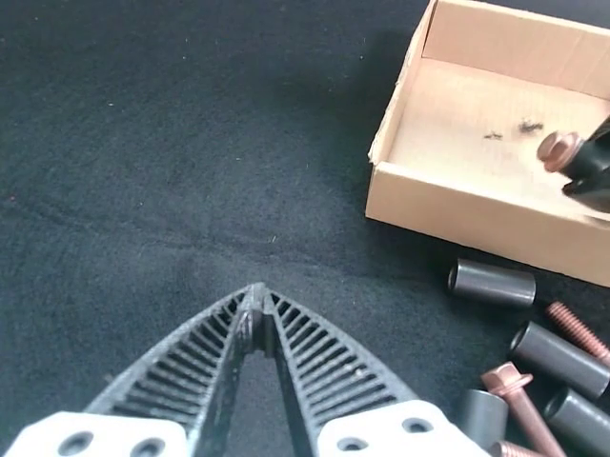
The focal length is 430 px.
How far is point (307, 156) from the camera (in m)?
0.241
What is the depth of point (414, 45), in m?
0.237
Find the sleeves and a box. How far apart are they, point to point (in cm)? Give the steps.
Sleeves: pixel (490, 283), depth ≈ 19.0 cm
Box: pixel (448, 199), depth ≈ 19.3 cm
Offset in the image plane ≈ 4.1 cm
Depth offset = 19.3 - 19.0 = 0.3 cm
Distance = sqrt(offset in the image plane^2 + depth offset^2) = sqrt(4.1^2 + 0.3^2) = 4.1 cm
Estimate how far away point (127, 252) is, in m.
0.203
